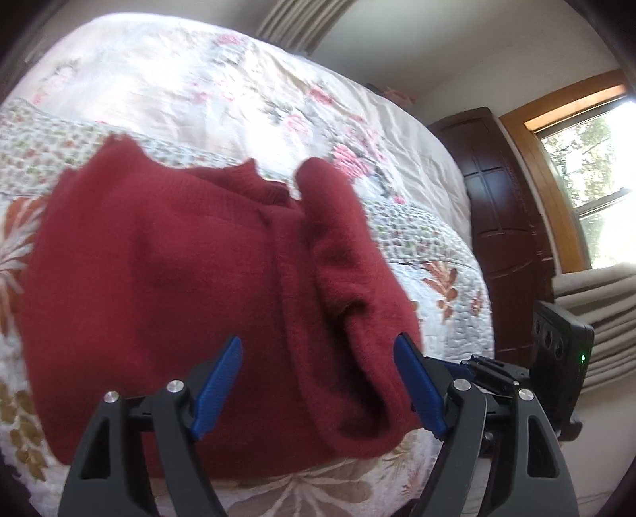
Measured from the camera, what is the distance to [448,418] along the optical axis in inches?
2.37

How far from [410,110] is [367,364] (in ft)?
6.33

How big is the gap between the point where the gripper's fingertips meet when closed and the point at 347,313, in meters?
0.03

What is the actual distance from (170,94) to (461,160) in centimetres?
134.7

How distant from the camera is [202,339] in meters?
0.15

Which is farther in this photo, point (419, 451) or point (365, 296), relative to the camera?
point (419, 451)

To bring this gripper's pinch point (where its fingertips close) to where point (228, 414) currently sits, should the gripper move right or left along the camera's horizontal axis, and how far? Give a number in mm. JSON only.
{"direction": "left", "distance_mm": 59}

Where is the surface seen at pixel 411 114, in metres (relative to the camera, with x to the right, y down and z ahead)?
(0.695, -1.157, 1.442)

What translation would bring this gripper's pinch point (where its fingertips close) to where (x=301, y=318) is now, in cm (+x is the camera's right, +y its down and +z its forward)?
(-1.1, -0.2, 3.5)

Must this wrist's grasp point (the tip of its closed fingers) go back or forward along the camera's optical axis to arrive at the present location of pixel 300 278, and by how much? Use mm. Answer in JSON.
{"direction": "forward", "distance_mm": 47}

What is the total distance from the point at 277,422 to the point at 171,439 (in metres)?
0.12

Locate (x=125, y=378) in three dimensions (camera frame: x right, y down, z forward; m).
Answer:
(-0.127, 0.070, 0.111)

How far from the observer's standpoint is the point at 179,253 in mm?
156

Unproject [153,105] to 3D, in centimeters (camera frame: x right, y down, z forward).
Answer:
(-38.5, -38.7, 37.2)

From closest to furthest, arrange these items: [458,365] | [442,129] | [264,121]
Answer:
[458,365]
[264,121]
[442,129]

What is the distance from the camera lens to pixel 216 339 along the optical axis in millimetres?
152

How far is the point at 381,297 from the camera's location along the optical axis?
0.17m

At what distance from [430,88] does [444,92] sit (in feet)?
0.45

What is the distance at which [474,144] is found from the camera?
1.03 metres

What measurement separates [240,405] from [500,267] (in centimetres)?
114.8

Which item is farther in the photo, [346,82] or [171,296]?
[346,82]

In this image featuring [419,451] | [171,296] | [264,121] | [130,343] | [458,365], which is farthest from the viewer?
[264,121]

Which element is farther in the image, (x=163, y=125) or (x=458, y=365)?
(x=163, y=125)

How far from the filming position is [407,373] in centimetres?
9.4

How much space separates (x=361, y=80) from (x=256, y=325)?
6.014ft

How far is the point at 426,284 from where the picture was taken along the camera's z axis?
375mm

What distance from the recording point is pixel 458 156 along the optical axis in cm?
108.9
